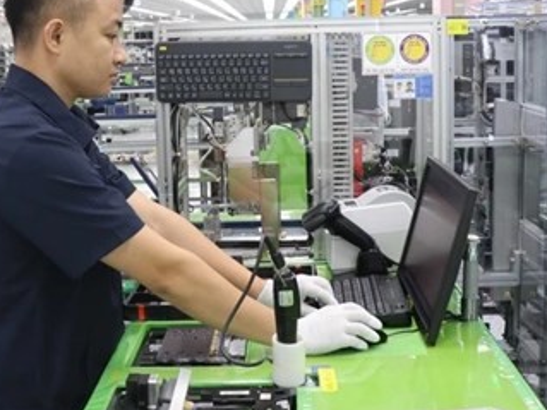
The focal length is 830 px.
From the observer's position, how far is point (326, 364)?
1.87 metres

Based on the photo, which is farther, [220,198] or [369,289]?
[220,198]

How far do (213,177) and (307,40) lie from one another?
0.86 m

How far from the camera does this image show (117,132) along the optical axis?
29.3 ft

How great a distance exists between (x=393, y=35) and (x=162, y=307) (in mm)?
1294

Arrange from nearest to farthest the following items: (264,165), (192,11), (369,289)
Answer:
(369,289), (264,165), (192,11)

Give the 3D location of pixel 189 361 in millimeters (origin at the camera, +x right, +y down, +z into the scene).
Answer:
(-193, 356, 1910)

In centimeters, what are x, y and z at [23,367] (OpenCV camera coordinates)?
(-51, 33, 168)

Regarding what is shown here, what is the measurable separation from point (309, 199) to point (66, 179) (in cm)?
170

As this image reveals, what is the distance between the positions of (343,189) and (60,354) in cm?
152

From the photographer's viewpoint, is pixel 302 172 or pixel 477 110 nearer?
pixel 302 172

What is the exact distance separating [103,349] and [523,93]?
9.82 ft

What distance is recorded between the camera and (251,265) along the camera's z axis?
2.72m

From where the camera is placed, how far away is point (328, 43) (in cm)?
293

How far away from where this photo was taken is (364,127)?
4.95 m

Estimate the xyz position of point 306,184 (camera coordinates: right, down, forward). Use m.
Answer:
(0.13, -0.09, 3.43)

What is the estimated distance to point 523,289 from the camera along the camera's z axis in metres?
4.25

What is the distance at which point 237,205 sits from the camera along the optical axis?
3.24m

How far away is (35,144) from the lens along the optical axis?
5.06 feet

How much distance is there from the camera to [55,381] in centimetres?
170

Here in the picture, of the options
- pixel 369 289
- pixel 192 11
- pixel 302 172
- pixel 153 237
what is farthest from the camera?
pixel 192 11

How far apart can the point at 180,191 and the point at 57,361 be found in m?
1.36
